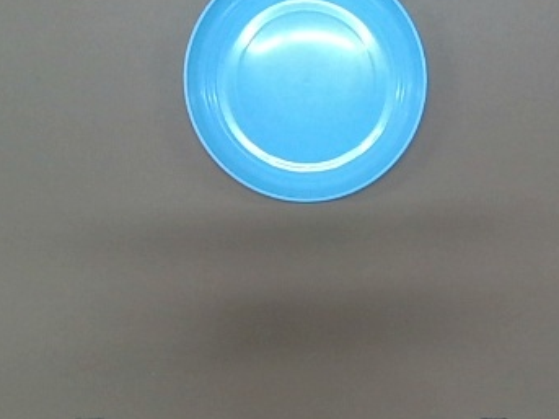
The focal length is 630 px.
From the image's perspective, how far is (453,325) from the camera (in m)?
0.57

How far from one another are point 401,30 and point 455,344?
28.5cm

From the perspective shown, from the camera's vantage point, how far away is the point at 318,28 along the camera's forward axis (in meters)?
0.52

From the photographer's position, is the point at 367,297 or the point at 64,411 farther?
the point at 64,411

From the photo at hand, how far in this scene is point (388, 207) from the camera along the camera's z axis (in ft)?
1.80

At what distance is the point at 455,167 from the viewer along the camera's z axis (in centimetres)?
53.9

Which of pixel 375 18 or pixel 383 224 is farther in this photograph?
pixel 383 224

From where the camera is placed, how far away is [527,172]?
53.6 centimetres

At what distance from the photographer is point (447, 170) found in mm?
540

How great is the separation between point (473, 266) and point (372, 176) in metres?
0.13

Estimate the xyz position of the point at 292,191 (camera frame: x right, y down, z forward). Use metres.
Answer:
(0.012, -0.015, 0.533)

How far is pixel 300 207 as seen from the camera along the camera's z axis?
55.4 cm

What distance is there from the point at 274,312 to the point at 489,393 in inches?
8.46

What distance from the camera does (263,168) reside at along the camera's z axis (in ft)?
1.76

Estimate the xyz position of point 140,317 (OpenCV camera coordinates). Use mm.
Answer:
(-123, 96, 582)

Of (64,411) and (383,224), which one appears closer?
(383,224)

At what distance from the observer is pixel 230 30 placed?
520mm

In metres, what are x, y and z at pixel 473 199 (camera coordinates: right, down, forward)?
(0.171, -0.009, 0.544)

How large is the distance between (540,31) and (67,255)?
0.45 m

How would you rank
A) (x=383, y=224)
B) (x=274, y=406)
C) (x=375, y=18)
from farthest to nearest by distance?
(x=274, y=406) → (x=383, y=224) → (x=375, y=18)

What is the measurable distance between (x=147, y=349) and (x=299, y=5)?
332 mm

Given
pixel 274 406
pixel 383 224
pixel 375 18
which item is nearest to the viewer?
pixel 375 18

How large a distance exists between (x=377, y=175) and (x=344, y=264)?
90 mm
